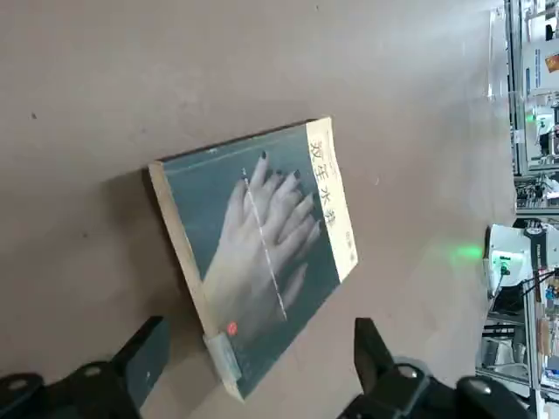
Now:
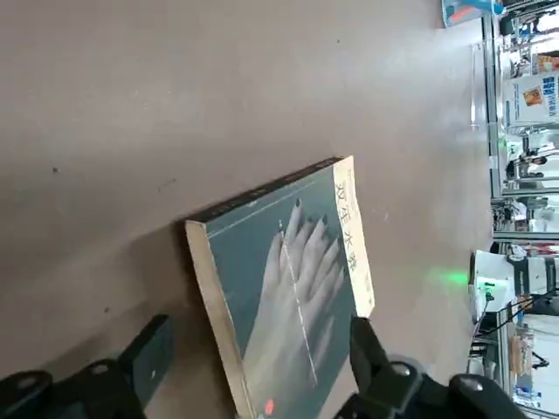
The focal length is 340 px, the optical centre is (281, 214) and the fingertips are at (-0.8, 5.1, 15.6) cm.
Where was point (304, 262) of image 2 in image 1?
[272, 210]
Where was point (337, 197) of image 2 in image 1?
[312, 155]
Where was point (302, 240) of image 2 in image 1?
[269, 190]
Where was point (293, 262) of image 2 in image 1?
[258, 208]
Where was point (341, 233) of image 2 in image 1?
[317, 189]
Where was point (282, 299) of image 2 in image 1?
[246, 239]
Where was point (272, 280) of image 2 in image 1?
[235, 220]
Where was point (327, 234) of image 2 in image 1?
[300, 188]
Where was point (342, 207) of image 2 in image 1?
[319, 165]
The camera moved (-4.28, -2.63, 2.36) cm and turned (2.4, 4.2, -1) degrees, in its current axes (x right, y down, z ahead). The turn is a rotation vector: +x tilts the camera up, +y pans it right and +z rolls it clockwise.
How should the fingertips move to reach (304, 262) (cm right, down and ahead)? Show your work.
Match in image 1: (272, 210)
Lens distortion: small
Corrected for the turn = (272, 210) rotated by (-2.4, -4.2, 1) degrees = (247, 224)
Shift in x = 247 - 304 = -57 px
Pixels from centre = 247 - 281 = -34 px
Depth = (focal length * move right - pixels from centre * move ahead) / shift = (340 * (-4.28) - (-34) * 2.36) / (-57) = (-1455.2 - (-80.24)) / (-57) = -1374.96 / (-57) = 24.1 cm
Right of the camera = (x - centre x) * depth / focal length = (304 - 281) * 24.1 / 340 = 1.6 cm
Down from the camera = (y - centre y) * depth / focal length = (262 - 214) * 24.1 / 340 = 3.4 cm
Offset = (right, down, depth) - fingertips = (1.6, 3.4, 24.1) - (-0.8, 5.1, 15.6) = (2.4, -1.7, 8.5) cm
Is that point where the fingertips would close? no
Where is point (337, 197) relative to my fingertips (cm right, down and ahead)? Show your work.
Match in image 1: (312, 155)
Lens distortion: small
Corrected for the turn = (312, 155) rotated by (-2.4, -4.2, 1) degrees = (288, 170)
Shift in x = 288 - 337 = -49 px
Pixels from centre = 288 - 281 = 7 px
Depth = (focal length * move right - pixels from centre * move ahead) / shift = (340 * (-4.28) - 7 * 2.36) / (-49) = (-1455.2 - 16.52) / (-49) = -1471.72 / (-49) = 30.0 cm
Right of the camera = (x - centre x) * depth / focal length = (337 - 281) * 30.0 / 340 = 4.9 cm
Down from the camera = (y - centre y) * depth / focal length = (197 - 214) * 30.0 / 340 = -1.5 cm
Offset = (right, down, depth) - fingertips = (4.9, -1.5, 30.0) - (-0.8, 5.1, 15.6) = (5.7, -6.6, 14.4) cm
Is that point where the fingertips would close? no
